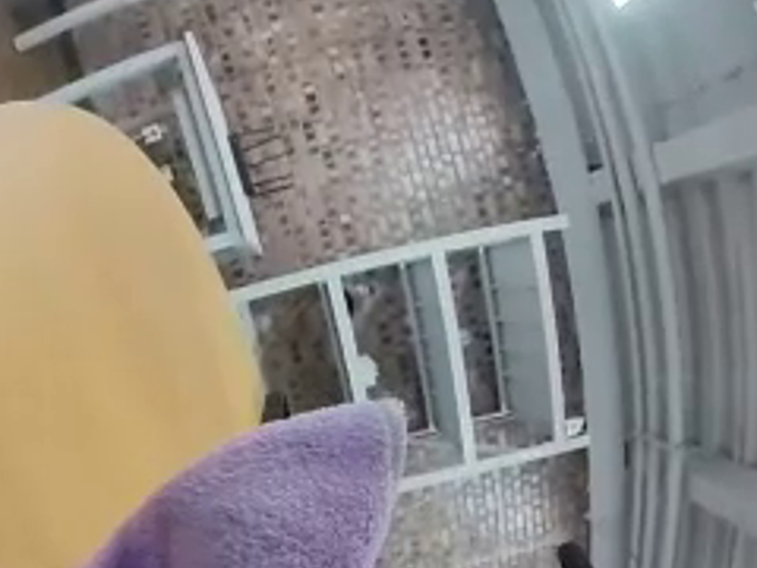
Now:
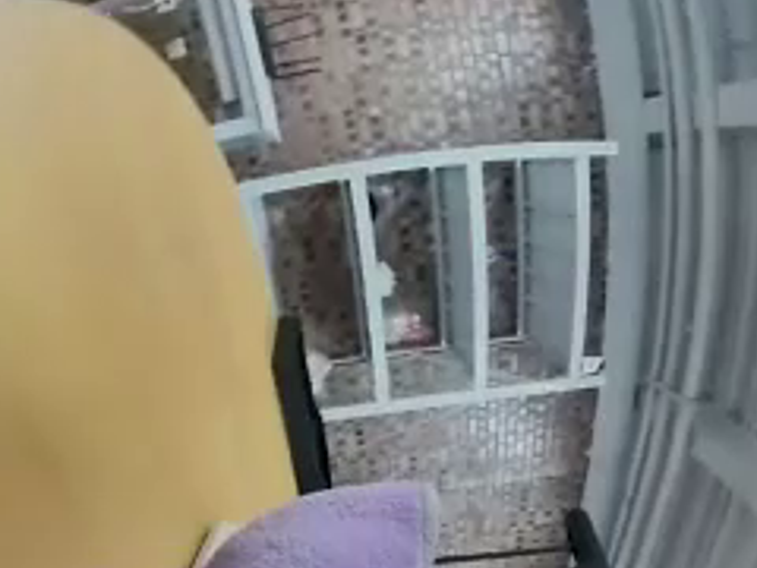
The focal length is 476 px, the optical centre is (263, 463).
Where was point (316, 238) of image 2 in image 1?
[302, 340]
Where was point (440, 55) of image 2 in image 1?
[399, 161]
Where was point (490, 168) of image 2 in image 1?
[455, 257]
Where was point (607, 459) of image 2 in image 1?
[607, 520]
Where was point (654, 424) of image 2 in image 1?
[647, 477]
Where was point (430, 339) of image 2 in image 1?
[418, 424]
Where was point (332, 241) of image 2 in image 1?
[316, 341]
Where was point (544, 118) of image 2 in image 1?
[499, 206]
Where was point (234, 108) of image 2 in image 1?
[218, 224]
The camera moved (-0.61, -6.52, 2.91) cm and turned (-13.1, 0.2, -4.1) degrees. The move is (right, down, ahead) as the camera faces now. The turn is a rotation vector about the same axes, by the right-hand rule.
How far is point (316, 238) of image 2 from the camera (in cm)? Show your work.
Match in image 1: (302, 340)
Lens distortion: too large to triangulate
Estimated depth ≈ 217.8 cm
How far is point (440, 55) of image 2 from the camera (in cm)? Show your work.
Match in image 1: (399, 161)
Lens distortion: too large to triangulate
Estimated depth ≈ 171.5 cm
